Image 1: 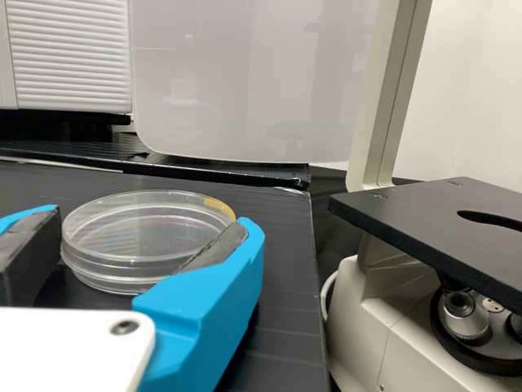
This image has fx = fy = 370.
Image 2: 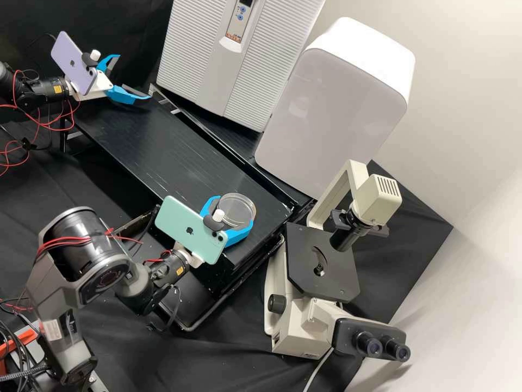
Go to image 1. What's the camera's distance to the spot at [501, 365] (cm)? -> 19.6 centimeters
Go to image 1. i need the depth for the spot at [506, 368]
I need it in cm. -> 19.6 centimeters
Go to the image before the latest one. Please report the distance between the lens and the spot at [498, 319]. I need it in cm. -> 21.5 centimeters
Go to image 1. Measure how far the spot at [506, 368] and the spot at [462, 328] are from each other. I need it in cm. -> 2.8 centimeters
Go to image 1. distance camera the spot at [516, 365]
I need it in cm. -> 19.4 centimeters
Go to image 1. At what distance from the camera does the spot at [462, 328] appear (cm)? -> 21.0 centimeters
